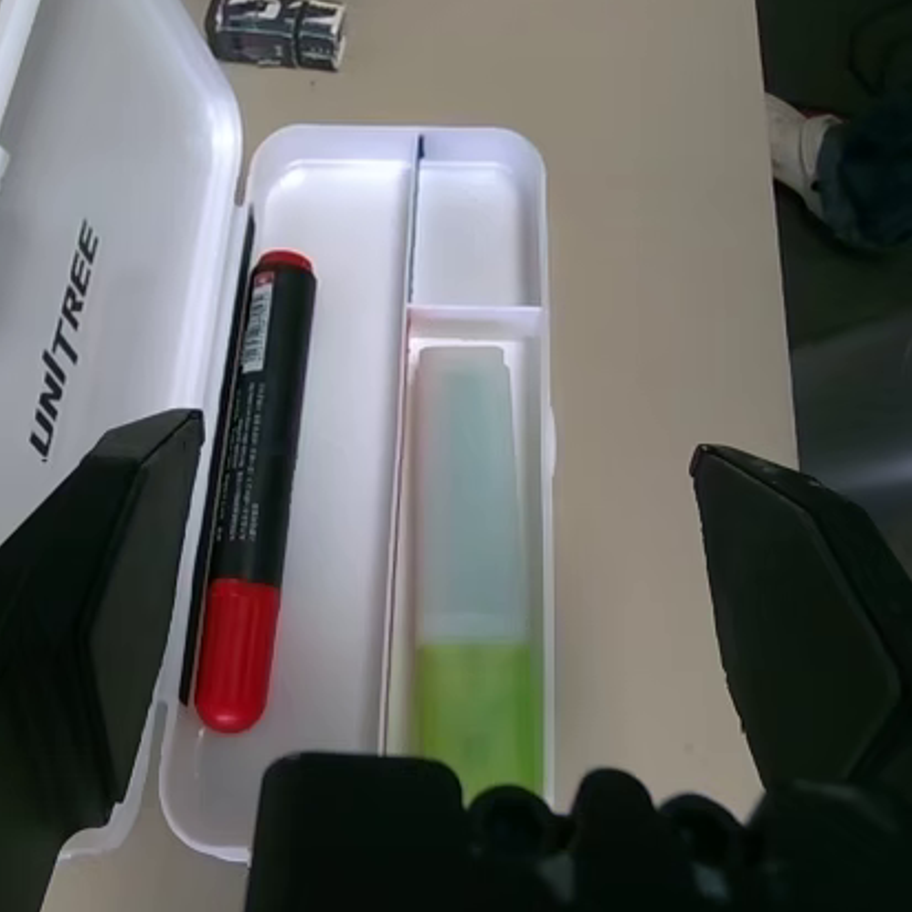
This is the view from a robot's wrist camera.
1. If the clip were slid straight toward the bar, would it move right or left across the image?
Right.
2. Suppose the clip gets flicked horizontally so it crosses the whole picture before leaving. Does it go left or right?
Right.
